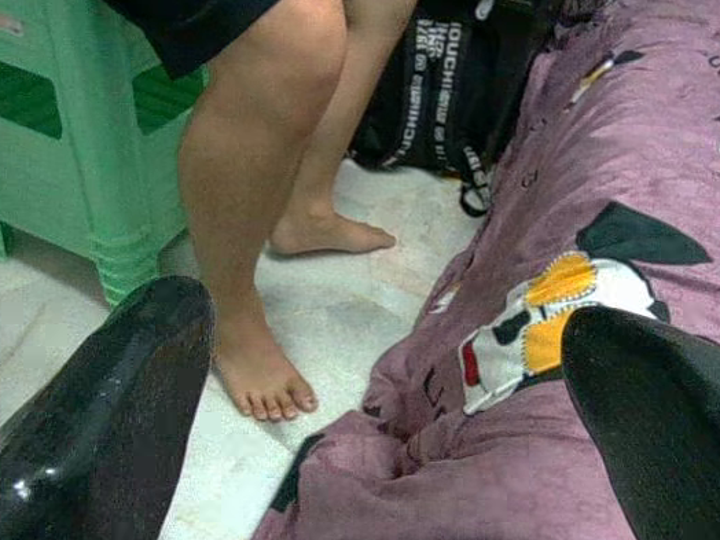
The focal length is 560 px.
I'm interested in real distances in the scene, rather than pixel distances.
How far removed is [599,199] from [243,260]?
388 mm

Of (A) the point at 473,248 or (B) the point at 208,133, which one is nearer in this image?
(B) the point at 208,133

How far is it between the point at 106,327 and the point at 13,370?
844 mm

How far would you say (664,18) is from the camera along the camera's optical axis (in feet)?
3.036

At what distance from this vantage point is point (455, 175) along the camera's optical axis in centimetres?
125.7

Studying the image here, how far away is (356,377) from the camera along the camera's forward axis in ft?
2.746

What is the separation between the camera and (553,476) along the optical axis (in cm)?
28.7

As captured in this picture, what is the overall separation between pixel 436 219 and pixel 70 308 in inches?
27.29

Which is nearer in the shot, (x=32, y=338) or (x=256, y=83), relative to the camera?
(x=256, y=83)

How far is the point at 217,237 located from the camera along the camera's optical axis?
1.998 feet

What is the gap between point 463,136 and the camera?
120.4cm

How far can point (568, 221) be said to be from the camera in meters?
0.529

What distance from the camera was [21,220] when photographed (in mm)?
826

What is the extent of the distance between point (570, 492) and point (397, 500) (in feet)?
0.459

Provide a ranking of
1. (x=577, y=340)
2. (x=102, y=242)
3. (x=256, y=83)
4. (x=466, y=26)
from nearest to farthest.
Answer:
(x=577, y=340) → (x=256, y=83) → (x=102, y=242) → (x=466, y=26)

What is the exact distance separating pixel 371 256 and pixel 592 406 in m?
0.942

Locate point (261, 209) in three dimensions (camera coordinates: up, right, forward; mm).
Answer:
(64, -104, 591)

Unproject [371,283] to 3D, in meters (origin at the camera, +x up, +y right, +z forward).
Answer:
(-0.025, 0.021, 0.983)

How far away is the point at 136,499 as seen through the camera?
0.227 feet

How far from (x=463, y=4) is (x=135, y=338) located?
44.46 inches

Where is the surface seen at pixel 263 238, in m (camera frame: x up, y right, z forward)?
(0.036, -0.111, 0.640)

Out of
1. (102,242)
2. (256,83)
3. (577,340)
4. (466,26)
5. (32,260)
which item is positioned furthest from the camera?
(466,26)

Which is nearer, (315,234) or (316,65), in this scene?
(316,65)
